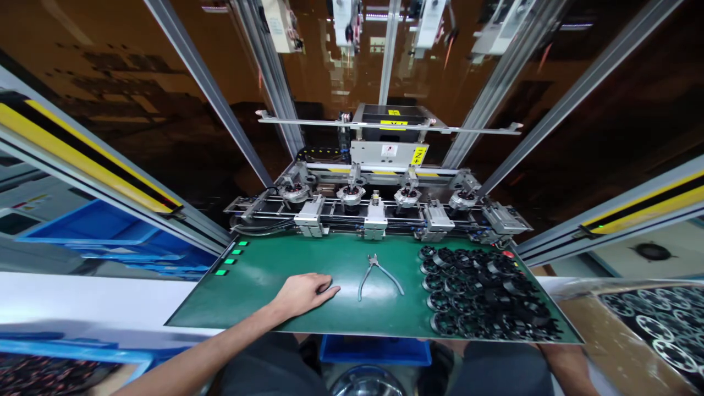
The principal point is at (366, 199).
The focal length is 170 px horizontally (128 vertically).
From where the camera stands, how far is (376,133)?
0.557 meters

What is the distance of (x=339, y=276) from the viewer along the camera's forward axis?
47.8cm

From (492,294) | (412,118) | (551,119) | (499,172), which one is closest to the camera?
(492,294)

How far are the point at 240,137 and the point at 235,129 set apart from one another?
0.134ft

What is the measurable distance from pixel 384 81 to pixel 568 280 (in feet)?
4.097

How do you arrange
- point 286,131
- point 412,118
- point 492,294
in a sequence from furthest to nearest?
point 286,131 > point 412,118 > point 492,294

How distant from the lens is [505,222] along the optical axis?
1.558ft

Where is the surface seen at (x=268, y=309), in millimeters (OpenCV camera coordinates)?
(-209, 312, 367)

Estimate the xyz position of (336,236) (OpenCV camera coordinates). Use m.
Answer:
(-0.102, 0.169, 0.594)

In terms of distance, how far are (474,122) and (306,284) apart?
47.74 inches

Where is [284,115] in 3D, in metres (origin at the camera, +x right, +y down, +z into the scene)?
(-0.444, -0.603, 0.928)

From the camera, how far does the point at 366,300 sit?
16.98 inches

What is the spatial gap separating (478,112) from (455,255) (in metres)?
0.967

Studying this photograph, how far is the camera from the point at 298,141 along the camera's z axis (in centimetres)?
108.3

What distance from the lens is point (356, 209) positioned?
0.653 meters

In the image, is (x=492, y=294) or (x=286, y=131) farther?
(x=286, y=131)

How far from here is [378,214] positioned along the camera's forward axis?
0.476 metres

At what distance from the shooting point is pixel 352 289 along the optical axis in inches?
17.69

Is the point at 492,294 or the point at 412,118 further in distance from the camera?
the point at 412,118

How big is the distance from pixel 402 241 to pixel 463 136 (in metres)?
0.937

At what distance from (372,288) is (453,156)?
1.131 metres

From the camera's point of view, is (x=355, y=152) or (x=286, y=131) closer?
(x=355, y=152)

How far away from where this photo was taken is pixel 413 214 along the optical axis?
0.651 metres
